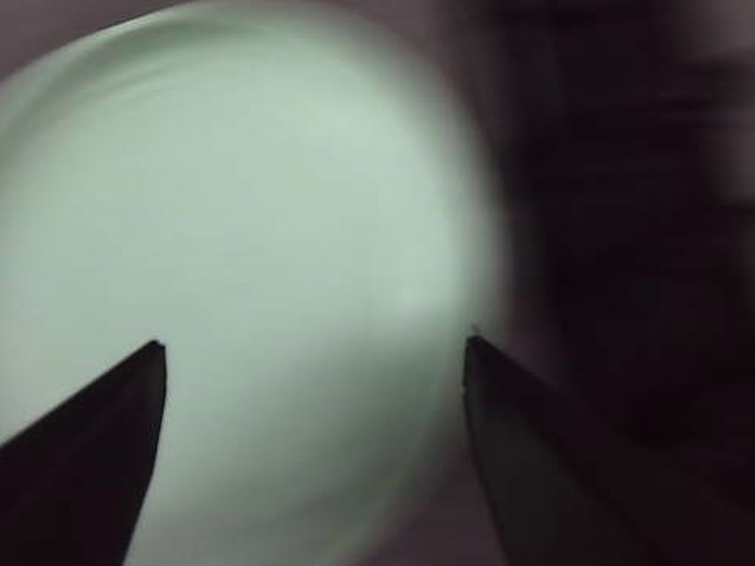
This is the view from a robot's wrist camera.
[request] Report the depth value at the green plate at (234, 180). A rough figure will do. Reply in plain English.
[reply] The green plate lies at roughly 29cm from the camera.
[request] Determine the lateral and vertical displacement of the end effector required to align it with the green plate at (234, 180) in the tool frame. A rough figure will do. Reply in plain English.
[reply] The alignment correction needed for the green plate at (234, 180) in gripper coordinates is 3cm to the left and 3cm down.
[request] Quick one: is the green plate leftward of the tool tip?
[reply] Yes.
